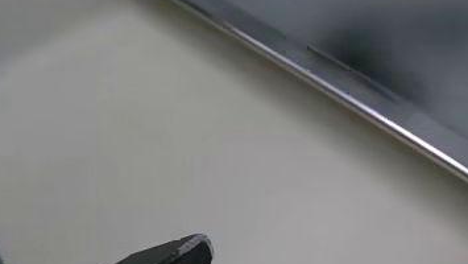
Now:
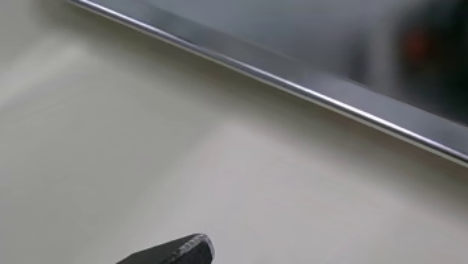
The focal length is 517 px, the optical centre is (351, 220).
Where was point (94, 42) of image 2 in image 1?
[168, 21]
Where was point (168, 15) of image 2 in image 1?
[230, 3]
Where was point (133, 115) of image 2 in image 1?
[190, 92]
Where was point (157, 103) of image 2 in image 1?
[212, 83]
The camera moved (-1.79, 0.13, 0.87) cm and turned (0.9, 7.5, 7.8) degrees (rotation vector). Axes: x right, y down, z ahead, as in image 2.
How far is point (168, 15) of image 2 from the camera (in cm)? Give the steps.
Same point in image 1: (230, 3)
Lens distortion: small
Corrected for the turn = (230, 3) rotated by (-0.9, -7.5, -7.8) degrees = (128, 27)
Shift in x = 128 − 168 = -40 px
Pixels from centre = 128 − 351 = -223 px
Depth = (focal length × move right − pixels from centre × move ahead) / shift = (517 × (-1.79) − (-223) × 0.87) / (-40) = (-925.43 − (-194.01)) / (-40) = -731.42 / (-40) = 18.3 cm
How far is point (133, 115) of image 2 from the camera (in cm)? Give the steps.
Same point in image 1: (190, 92)
Lens distortion: small
Corrected for the turn = (190, 92) rotated by (-0.9, -7.5, -7.8) degrees = (97, 123)
Shift in x = 97 − 133 = -36 px
Pixels from centre = 97 − 351 = -254 px
Depth = (focal length × move right − pixels from centre × move ahead) / shift = (517 × (-1.79) − (-254) × 0.87) / (-36) = (-925.43 − (-220.98)) / (-36) = -704.45 / (-36) = 19.6 cm
